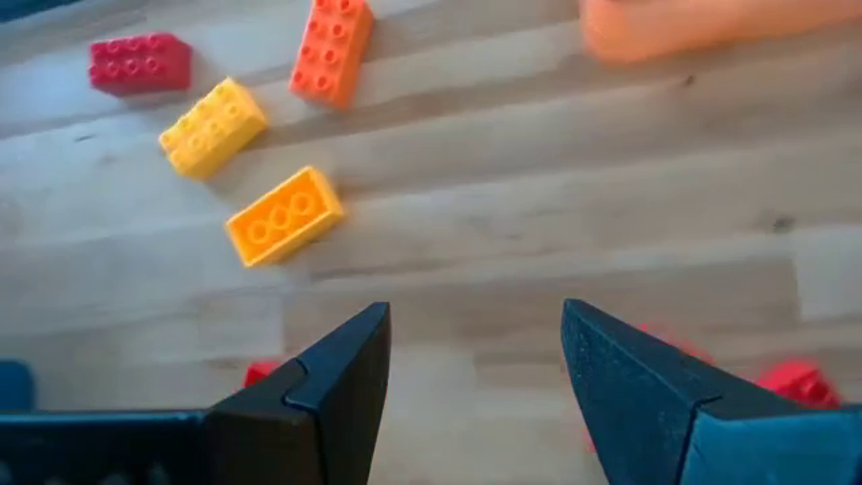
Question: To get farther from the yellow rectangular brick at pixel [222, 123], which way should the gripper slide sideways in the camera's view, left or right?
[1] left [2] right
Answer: 2

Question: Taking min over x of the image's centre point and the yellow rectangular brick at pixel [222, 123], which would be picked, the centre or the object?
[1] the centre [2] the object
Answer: 2

